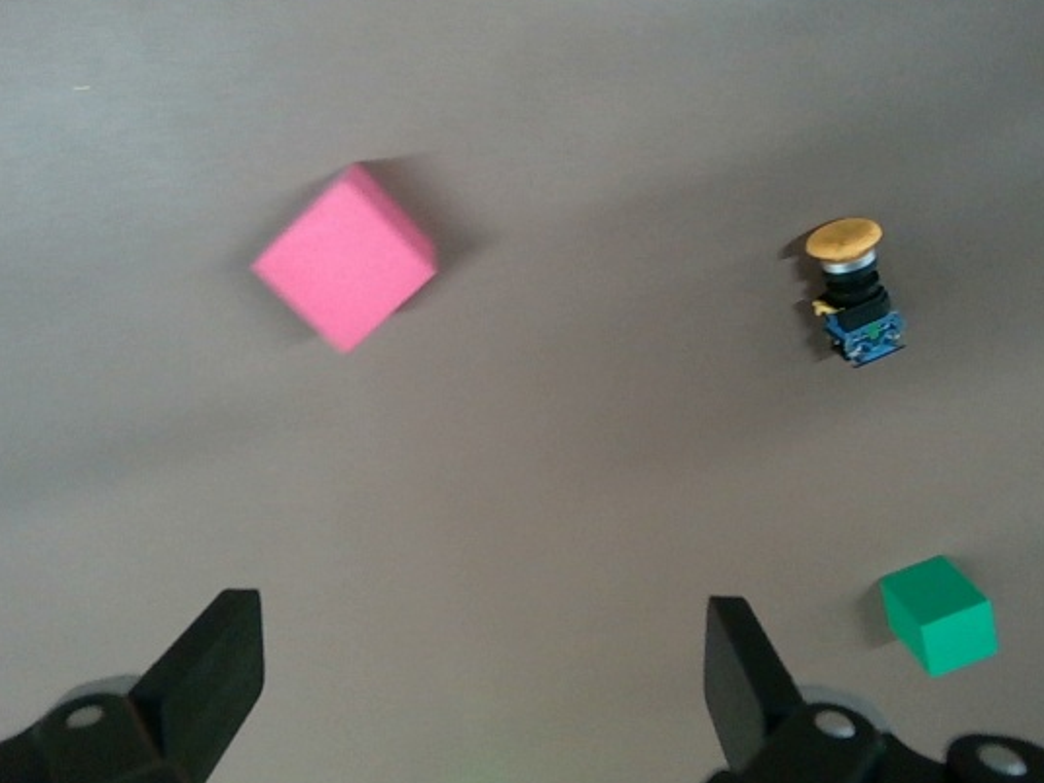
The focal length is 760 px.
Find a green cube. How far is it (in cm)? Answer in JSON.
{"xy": [939, 612], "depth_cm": 49.5}
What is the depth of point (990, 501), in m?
0.525
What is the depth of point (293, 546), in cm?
46.7
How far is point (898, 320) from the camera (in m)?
0.433
